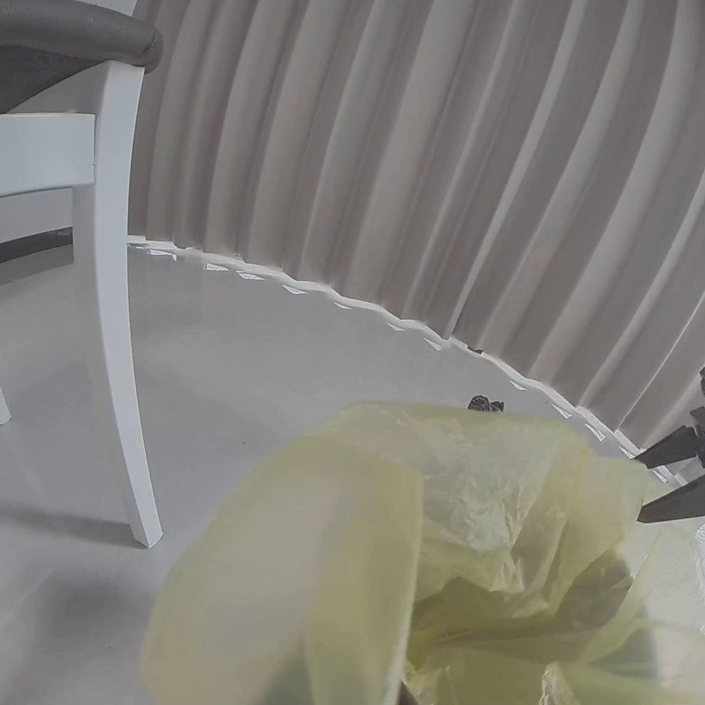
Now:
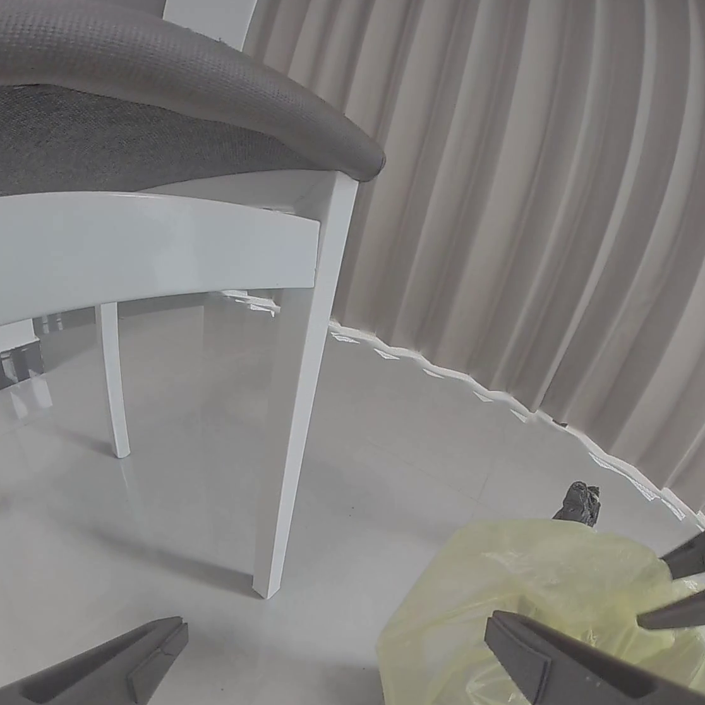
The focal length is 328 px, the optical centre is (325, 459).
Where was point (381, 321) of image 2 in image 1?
[287, 256]
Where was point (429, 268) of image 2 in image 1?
[334, 197]
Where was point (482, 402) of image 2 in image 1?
[394, 332]
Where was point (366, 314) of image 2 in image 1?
[271, 250]
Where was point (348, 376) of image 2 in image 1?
[252, 313]
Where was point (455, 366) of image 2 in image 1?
[366, 296]
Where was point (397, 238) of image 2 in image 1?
[300, 168]
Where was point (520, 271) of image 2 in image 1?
[429, 197]
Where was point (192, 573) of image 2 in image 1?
[75, 531]
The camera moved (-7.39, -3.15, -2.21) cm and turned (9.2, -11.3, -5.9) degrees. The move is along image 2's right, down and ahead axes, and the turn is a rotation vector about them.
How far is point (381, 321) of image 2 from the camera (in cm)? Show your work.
Same point in image 1: (287, 256)
Lens distortion: too large to triangulate
Estimated depth: about 137.2 cm
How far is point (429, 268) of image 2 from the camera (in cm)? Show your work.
Same point in image 1: (334, 197)
Lens distortion: too large to triangulate
Estimated depth: about 115.3 cm
